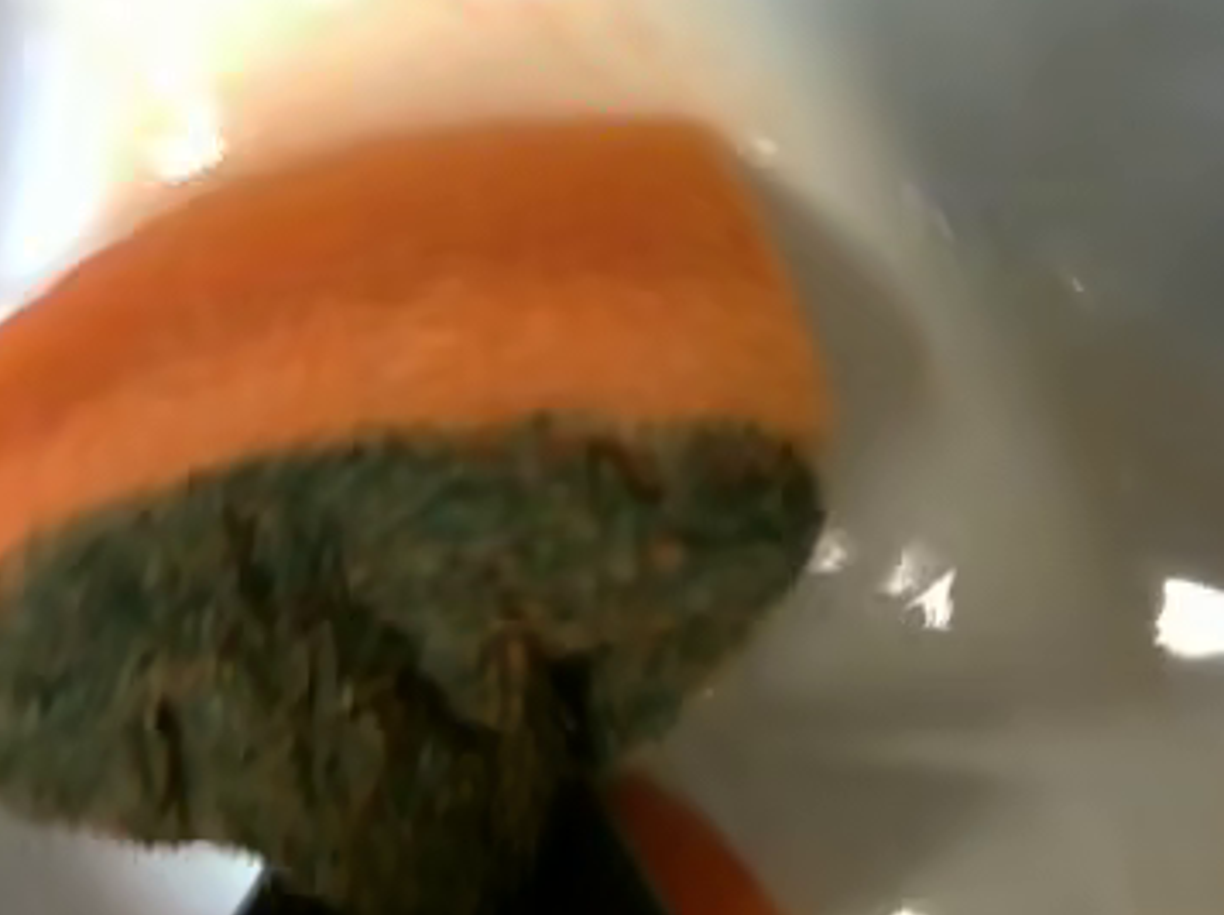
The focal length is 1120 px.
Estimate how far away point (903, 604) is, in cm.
9.4
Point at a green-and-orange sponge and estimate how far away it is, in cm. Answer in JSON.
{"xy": [351, 515], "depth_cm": 7.0}
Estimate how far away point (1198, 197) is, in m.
0.08
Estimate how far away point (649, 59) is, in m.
0.07
